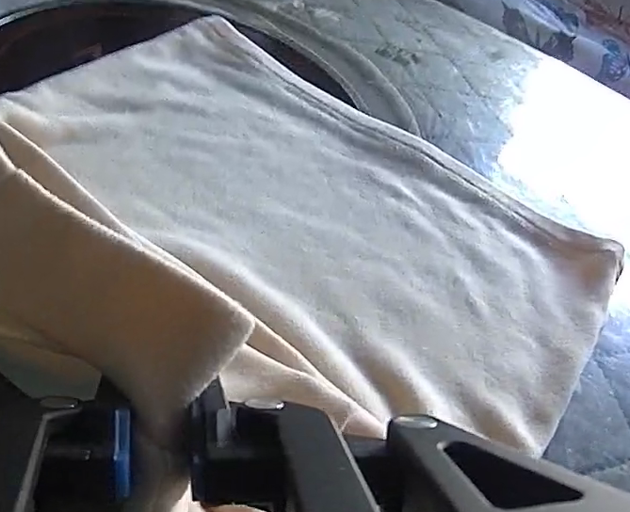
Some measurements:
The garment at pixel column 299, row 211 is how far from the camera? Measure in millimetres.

314 millimetres.

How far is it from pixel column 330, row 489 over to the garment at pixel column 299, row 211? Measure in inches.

Straight line: 9.4 inches.

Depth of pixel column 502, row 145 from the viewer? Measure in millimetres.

Pixel column 502, row 145 sits about 431 millimetres away.

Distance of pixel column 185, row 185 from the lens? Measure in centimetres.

Depth: 30.4 centimetres.

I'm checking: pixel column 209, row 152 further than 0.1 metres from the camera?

yes

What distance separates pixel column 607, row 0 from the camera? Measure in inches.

It's 63.6 inches away.

